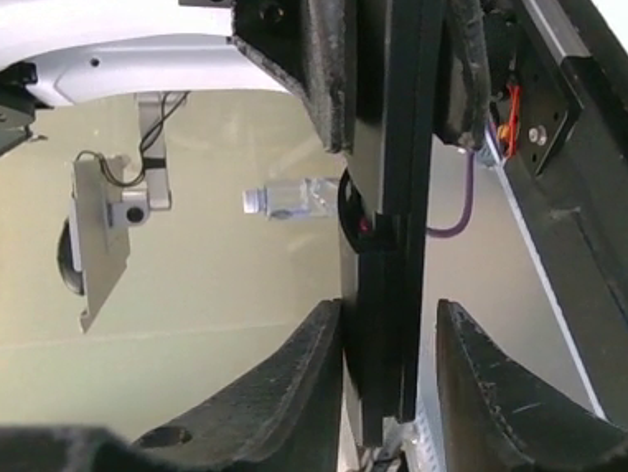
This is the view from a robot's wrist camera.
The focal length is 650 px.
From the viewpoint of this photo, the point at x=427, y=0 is 0.096 metres away.
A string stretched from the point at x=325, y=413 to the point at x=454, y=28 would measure 0.065 metres.
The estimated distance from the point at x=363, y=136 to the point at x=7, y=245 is 1.685 metres.
